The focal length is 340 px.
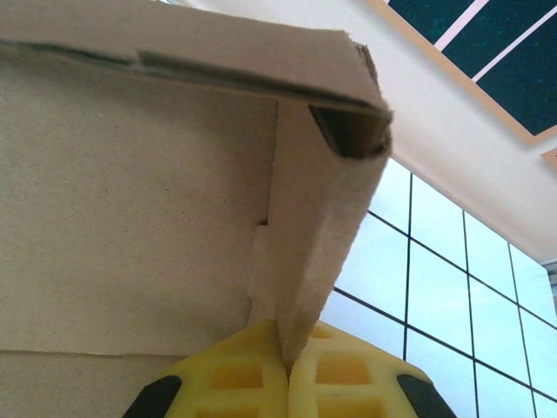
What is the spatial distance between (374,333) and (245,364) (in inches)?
10.28

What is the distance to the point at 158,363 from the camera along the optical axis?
0.16 metres

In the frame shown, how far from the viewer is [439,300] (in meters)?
0.37

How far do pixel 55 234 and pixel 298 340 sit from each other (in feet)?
0.31

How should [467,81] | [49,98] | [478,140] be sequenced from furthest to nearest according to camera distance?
[478,140] > [467,81] > [49,98]

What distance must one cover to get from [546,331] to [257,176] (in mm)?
532

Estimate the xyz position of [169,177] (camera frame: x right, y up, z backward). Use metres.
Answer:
(-0.033, 0.011, -0.103)

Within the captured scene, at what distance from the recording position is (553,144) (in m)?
0.39

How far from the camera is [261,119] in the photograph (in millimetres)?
92

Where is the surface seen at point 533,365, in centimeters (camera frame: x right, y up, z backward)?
(30.6, -18.2, -40.7)

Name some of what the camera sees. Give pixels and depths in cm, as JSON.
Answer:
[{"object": "folded panel", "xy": [130, 218], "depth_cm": 11.2}]

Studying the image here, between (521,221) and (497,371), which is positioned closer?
(497,371)

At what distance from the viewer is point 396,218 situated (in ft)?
1.26

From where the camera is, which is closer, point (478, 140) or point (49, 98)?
point (49, 98)

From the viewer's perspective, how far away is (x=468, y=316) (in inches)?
14.99

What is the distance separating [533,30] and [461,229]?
0.758ft

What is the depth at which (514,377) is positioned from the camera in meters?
0.38

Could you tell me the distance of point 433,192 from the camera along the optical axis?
1.454 ft
